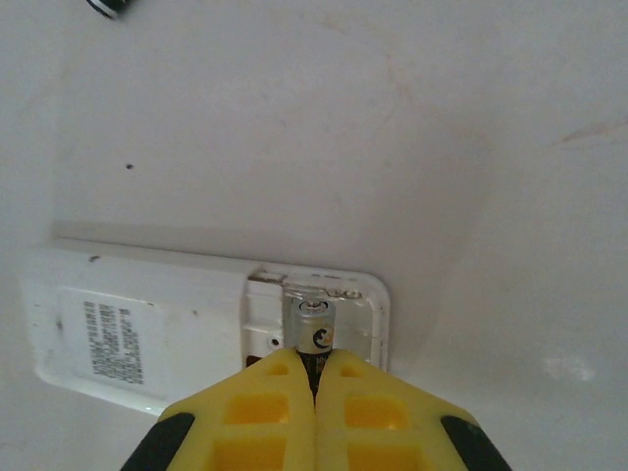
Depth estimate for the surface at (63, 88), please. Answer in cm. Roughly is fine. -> Approximately 13 centimeters.
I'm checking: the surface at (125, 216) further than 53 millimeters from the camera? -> Yes.
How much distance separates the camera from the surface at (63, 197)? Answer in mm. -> Approximately 137 millimeters.
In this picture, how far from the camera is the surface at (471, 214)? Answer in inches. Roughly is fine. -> Approximately 4 inches.
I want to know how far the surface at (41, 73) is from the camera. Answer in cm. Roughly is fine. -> Approximately 13 centimeters.
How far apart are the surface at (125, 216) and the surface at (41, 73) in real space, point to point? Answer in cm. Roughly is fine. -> Approximately 6 centimeters.
